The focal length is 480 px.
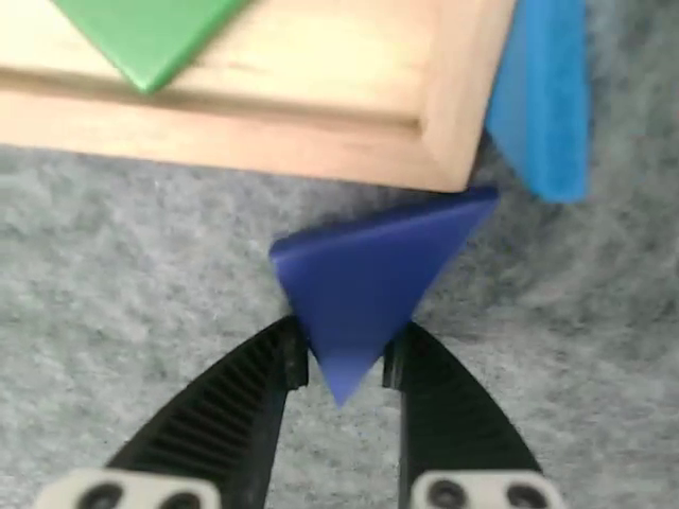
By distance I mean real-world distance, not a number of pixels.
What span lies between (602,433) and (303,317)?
0.302 ft

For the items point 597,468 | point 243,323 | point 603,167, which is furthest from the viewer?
point 597,468

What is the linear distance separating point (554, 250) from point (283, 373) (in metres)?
0.067

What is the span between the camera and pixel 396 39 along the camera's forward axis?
0.082 meters

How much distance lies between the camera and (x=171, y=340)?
0.397ft

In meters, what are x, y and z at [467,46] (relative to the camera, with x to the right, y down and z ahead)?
(0.019, -0.034, 0.078)

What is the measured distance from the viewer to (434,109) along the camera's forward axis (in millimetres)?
84

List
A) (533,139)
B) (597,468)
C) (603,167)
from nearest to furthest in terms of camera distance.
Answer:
(533,139) < (603,167) < (597,468)

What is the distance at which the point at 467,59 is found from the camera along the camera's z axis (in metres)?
0.079

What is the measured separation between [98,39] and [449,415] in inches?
3.53

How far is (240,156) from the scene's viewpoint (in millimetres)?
90

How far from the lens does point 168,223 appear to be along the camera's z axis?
4.11 inches

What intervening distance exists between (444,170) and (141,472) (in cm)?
7.2

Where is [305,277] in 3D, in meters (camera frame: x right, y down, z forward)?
(-0.009, 0.005, 0.101)

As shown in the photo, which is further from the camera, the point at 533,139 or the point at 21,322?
the point at 21,322

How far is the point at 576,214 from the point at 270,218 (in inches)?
2.56

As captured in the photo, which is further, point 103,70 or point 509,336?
point 509,336

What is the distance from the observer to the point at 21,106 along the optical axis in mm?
87

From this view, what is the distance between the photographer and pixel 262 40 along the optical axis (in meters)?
0.083

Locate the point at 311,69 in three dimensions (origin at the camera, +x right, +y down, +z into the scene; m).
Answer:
(-0.007, -0.033, 0.085)

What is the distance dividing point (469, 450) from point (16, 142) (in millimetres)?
101

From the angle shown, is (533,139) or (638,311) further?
(638,311)

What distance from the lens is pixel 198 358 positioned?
0.124 metres
